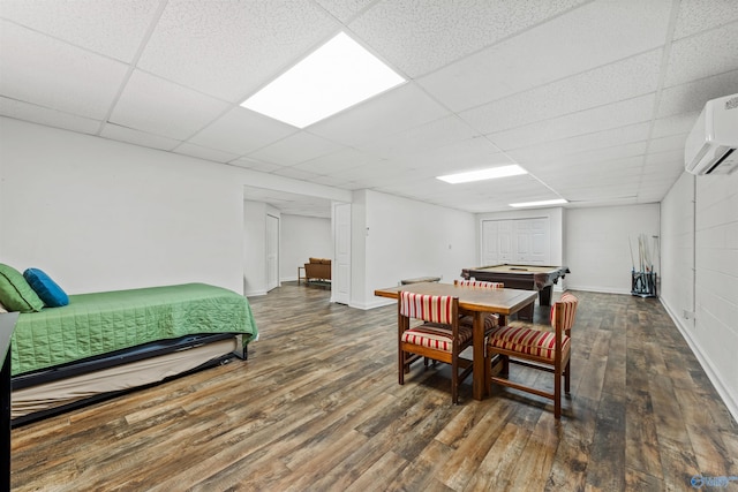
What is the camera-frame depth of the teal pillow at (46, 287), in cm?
229.9
